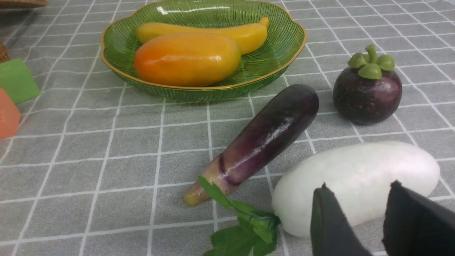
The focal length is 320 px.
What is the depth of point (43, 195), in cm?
27.3
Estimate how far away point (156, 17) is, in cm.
45.5
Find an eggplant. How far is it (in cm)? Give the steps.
Pixel: (286, 116)
Edges: (248, 123), (279, 153)
Apparent size = sqrt((279 - 248)^2 + (153 - 123)^2) = 43 px
Physical size ≈ 3.9 cm
Depth = focal length * physical size / apparent size = 320 * 3.9 / 43 = 29.0 cm
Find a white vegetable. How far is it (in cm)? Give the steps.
Pixel: (357, 168)
Edges: (272, 205), (438, 164)
Apparent size = sqrt((438 - 272)^2 + (205 - 164)^2) = 171 px
Physical size ≈ 12.3 cm
Depth = focal length * physical size / apparent size = 320 * 12.3 / 171 = 23.0 cm
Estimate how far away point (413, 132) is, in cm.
32.0
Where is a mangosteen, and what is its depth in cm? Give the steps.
Pixel: (367, 86)
Edges: (349, 119), (391, 57)
Apparent size = sqrt((391 - 349)^2 + (119 - 57)^2) = 75 px
Physical size ≈ 6.9 cm
Depth = focal length * physical size / apparent size = 320 * 6.9 / 75 = 29.4 cm
